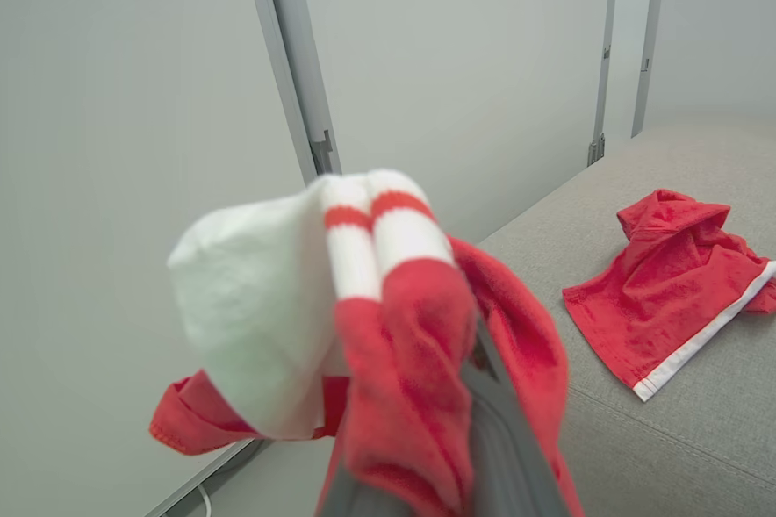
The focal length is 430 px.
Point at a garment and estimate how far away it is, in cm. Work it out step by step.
Pixel: (686, 276)
Edges: (585, 336), (739, 237)
Size in the image = √((739 - 585)² + (336 - 237)²) = 183 px
Physical size ≈ 18.7 cm
Depth = focal length · physical size / size in the image = 430 · 18.7 / 183 = 43.9 cm
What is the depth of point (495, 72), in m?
0.97
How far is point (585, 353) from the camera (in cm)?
43.1
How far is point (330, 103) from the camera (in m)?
0.67
